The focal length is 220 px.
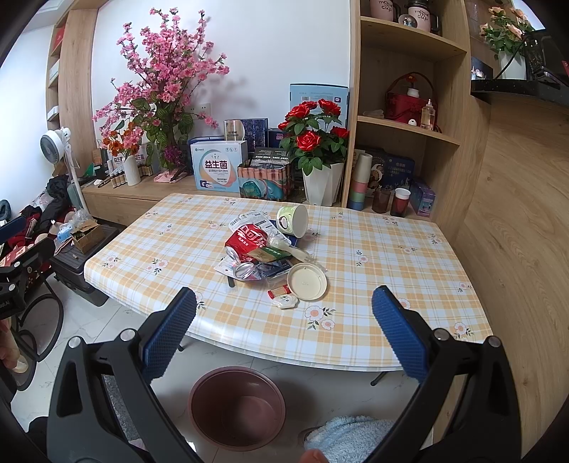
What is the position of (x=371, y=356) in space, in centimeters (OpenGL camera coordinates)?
(16.4, -24.5, -34.3)

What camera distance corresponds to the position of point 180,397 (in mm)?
590

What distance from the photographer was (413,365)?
0.204 feet

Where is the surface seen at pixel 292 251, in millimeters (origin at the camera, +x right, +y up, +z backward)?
(18, -56, -535)

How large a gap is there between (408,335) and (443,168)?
0.920 meters

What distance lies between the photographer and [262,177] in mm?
851

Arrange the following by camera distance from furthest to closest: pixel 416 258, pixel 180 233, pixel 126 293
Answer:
pixel 180 233, pixel 416 258, pixel 126 293

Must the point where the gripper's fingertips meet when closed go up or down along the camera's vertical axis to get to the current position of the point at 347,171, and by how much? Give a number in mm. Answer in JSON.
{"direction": "up", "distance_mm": 237}

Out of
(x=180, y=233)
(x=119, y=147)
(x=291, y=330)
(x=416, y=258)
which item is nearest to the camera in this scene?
(x=291, y=330)

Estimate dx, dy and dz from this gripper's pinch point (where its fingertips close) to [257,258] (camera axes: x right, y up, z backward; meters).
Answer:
(-0.059, -0.027, -0.327)

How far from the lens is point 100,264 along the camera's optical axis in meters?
0.508

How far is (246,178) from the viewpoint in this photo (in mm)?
877

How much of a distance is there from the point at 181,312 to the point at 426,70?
1.212m

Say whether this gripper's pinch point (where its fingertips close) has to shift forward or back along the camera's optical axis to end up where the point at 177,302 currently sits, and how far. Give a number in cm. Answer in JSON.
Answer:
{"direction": "back", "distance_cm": 3.9}

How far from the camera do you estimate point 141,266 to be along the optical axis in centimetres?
52.3

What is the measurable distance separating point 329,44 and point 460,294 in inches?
45.39

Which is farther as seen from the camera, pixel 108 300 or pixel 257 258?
pixel 108 300

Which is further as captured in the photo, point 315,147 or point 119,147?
point 119,147

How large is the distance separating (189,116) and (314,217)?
0.912 metres

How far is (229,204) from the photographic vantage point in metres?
0.844

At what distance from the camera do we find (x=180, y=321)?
0.088m

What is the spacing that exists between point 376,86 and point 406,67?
0.199 meters

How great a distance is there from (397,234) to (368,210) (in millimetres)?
215

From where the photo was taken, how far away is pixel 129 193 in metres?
1.076

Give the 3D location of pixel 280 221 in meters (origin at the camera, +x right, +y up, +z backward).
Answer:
(-0.011, 0.016, -0.560)

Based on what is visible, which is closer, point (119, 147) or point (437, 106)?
point (437, 106)

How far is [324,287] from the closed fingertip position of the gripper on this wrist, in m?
0.371
